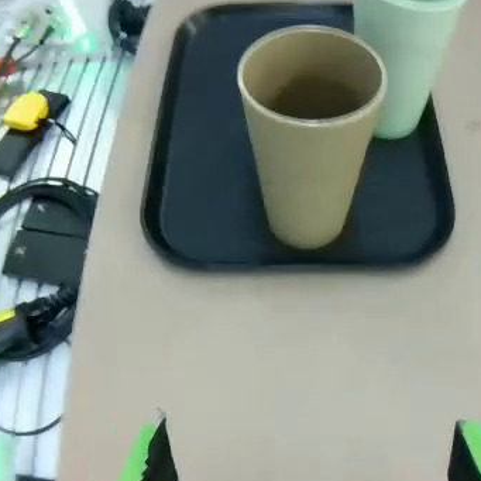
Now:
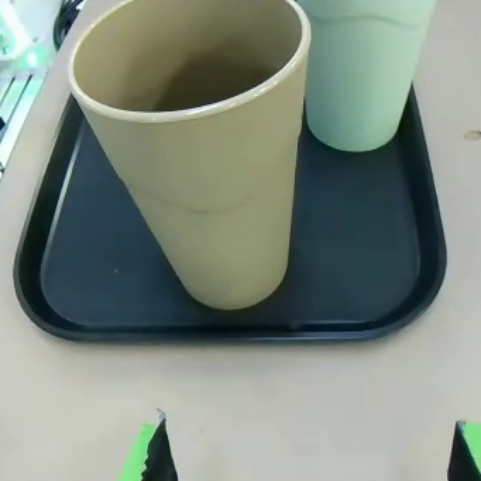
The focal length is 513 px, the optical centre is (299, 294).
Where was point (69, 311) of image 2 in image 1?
[184, 249]
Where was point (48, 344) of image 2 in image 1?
[168, 273]
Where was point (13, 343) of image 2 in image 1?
[138, 273]
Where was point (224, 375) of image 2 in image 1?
[303, 292]
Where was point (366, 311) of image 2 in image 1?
[399, 249]
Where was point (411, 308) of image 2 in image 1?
[430, 248]
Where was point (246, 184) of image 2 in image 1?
[341, 162]
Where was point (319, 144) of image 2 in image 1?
hidden
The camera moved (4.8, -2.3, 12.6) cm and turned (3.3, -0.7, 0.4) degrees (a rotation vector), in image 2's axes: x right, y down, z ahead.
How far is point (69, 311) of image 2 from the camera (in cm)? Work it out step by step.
Same point in image 1: (184, 249)
Lens distortion: too large to triangulate
Depth ≈ 28.6 cm
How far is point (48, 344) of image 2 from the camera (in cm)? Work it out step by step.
Same point in image 1: (168, 273)
Lens distortion: too large to triangulate
Depth ≈ 27.9 cm
